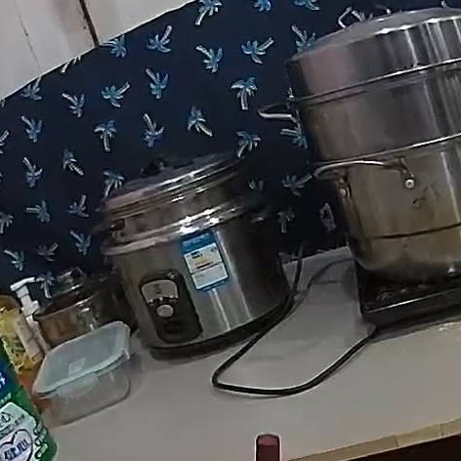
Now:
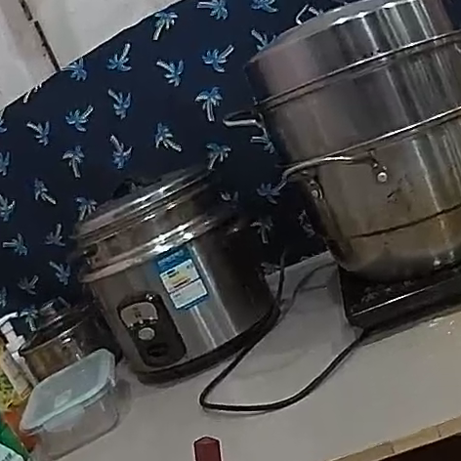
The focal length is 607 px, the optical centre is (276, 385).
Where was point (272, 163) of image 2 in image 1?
[301, 158]
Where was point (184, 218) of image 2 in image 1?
[211, 202]
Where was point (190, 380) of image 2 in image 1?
[203, 359]
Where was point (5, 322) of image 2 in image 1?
[21, 286]
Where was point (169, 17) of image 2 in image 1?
[213, 4]
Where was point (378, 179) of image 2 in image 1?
[405, 185]
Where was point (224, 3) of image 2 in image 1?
out of view
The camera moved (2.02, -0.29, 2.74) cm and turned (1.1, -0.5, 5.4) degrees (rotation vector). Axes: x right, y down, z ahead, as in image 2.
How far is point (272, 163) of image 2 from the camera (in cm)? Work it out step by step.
In image 1: (301, 158)
Lens distortion: too large to triangulate
Estimated depth ~ 98.8 cm
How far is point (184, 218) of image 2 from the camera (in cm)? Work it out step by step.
In image 1: (211, 202)
Lens distortion: too large to triangulate
Estimated depth ~ 78.1 cm
